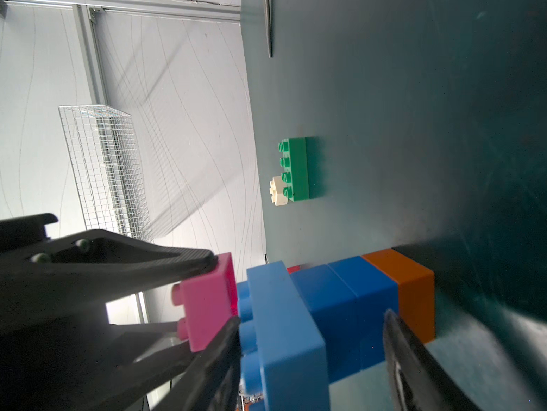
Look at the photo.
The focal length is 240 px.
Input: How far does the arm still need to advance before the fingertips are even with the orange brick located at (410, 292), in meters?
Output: I'd say 0.01 m.
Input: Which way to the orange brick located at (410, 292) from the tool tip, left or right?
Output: For the orange brick located at (410, 292), it's right.
